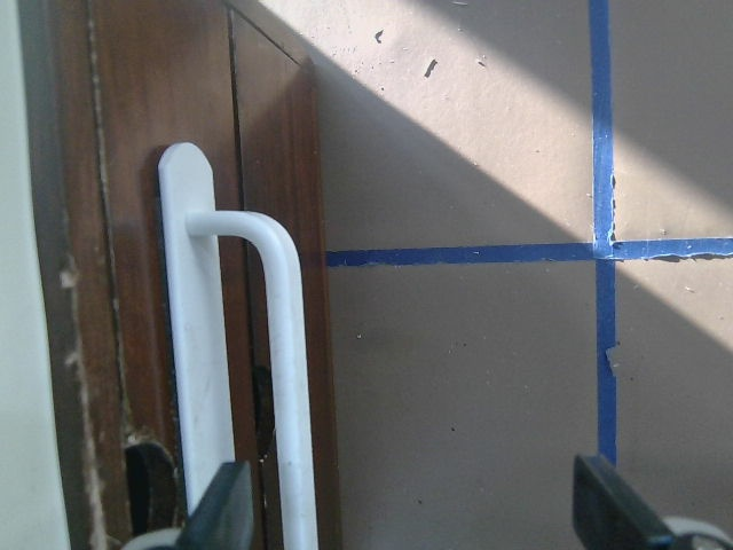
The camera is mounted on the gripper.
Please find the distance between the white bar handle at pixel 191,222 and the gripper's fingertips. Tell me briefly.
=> Around 9.8 centimetres, I'd say.
